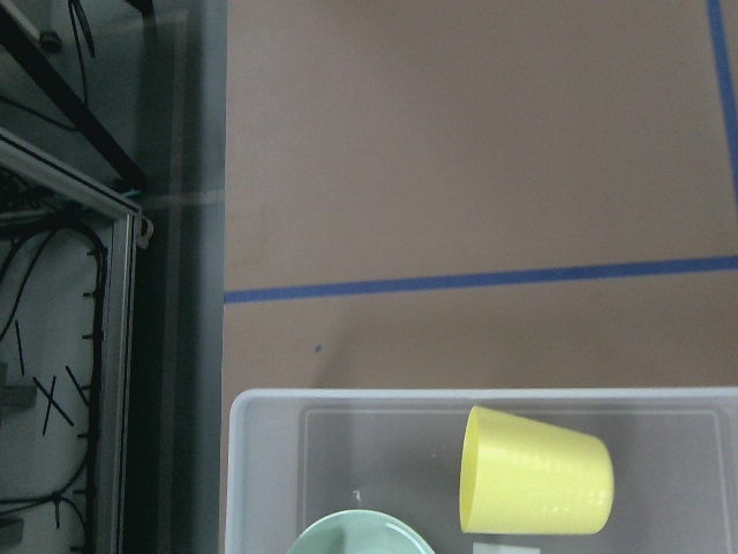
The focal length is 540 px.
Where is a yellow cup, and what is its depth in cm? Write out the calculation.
Position in the image: (536, 478)
Edge pixels: (462, 469), (613, 476)
Size in the image = sqrt((613 - 462)^2 + (476 - 469)^2) = 151 px
Physical size ≈ 8.3 cm
Distance = focal length * physical size / size in the image = 540 * 8.3 / 151 = 29.7 cm
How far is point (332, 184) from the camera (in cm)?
42.5
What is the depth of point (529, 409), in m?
0.370
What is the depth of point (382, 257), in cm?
40.7
